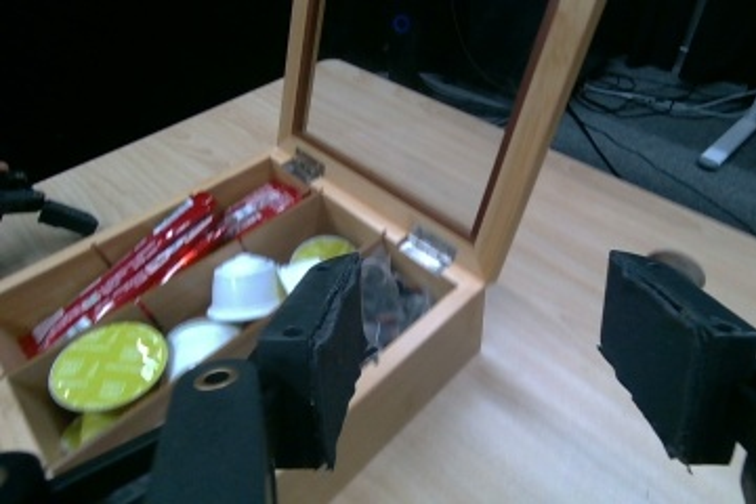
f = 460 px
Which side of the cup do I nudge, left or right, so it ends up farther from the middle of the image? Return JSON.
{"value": "right"}
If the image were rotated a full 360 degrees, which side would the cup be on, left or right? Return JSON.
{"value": "left"}
